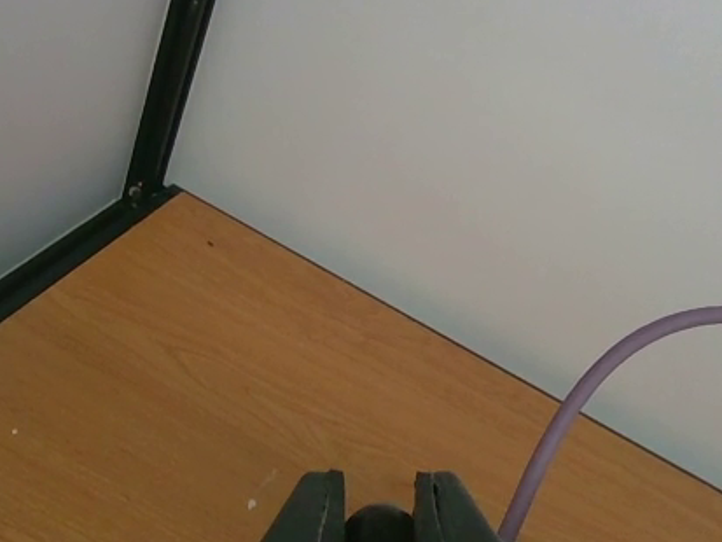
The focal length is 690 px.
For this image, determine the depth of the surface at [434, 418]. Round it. 61 centimeters
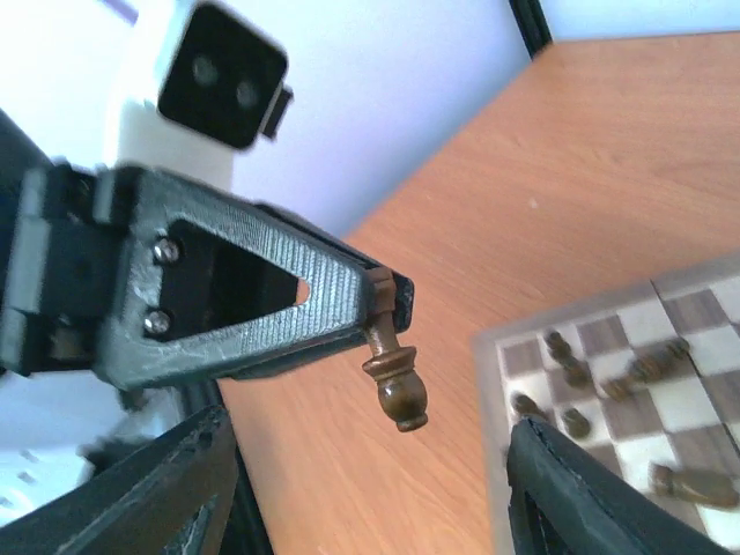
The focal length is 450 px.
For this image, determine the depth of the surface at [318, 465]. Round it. 43 centimeters
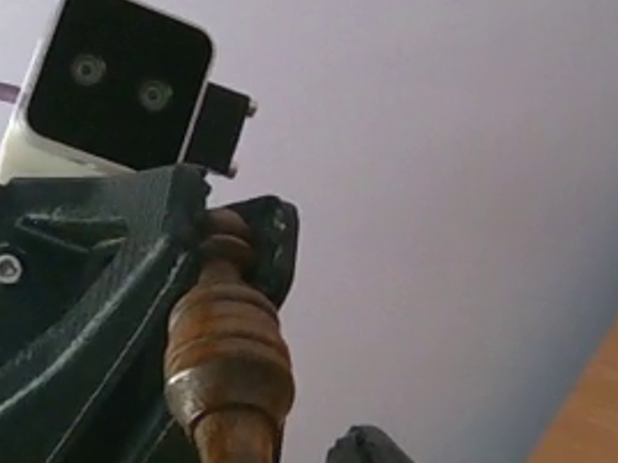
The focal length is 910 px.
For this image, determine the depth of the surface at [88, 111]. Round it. 22 centimeters
